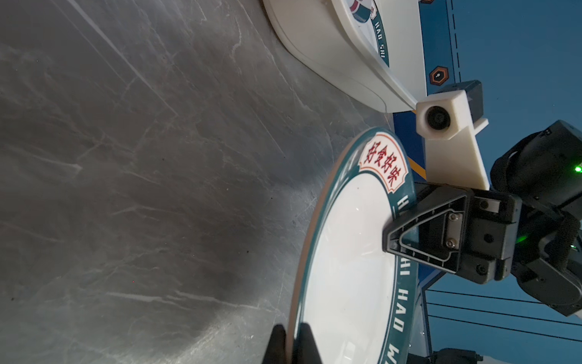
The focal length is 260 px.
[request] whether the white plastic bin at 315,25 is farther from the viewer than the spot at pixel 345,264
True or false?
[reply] true
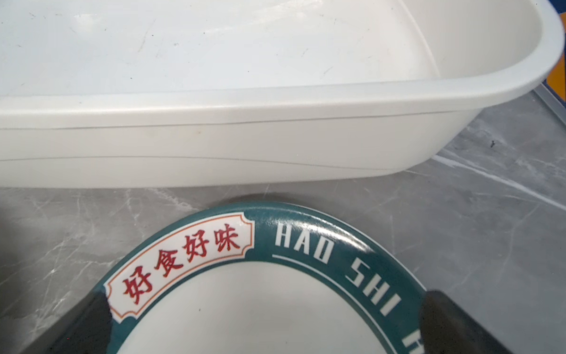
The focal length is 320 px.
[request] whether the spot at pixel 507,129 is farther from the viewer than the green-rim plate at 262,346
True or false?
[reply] true
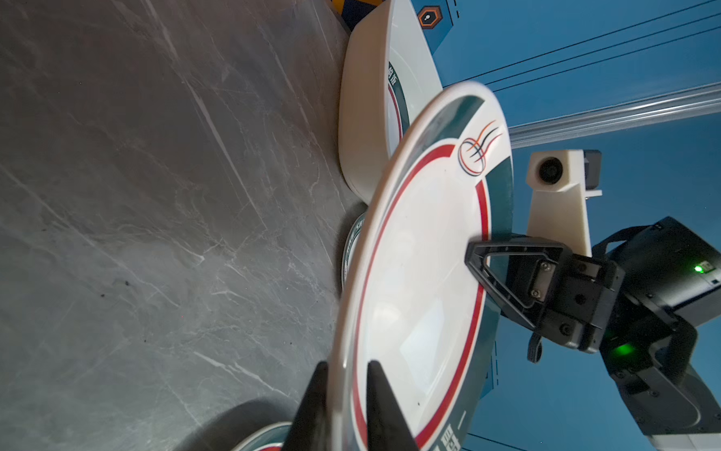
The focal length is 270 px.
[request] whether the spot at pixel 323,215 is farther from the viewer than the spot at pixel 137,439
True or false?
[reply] true
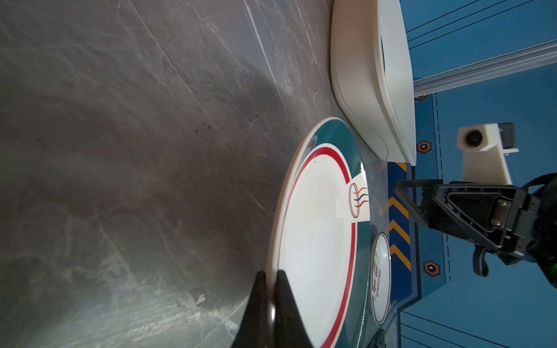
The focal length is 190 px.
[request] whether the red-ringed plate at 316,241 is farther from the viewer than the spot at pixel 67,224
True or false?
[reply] true
